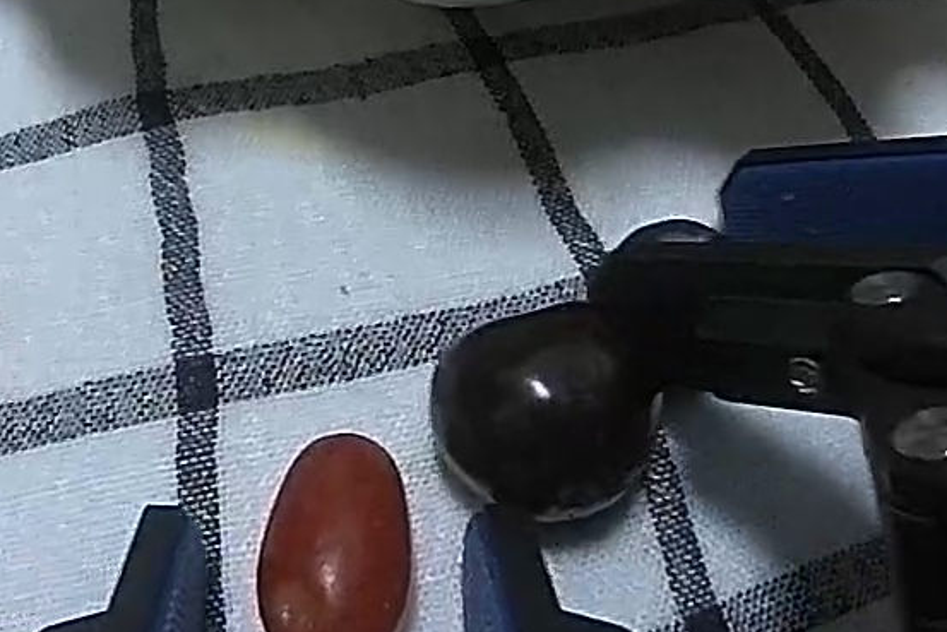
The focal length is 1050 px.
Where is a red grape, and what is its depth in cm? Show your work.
Location: (336, 583)
Edge pixels: (256, 564), (413, 564)
Size in pixels = 413 − 256 = 157 px
Physical size ≈ 1.8 cm
Distance = focal length × physical size / size in pixels = 1050 × 1.8 / 157 = 12.0 cm
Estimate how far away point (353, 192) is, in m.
0.165
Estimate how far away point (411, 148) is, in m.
0.170
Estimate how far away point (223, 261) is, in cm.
15.7
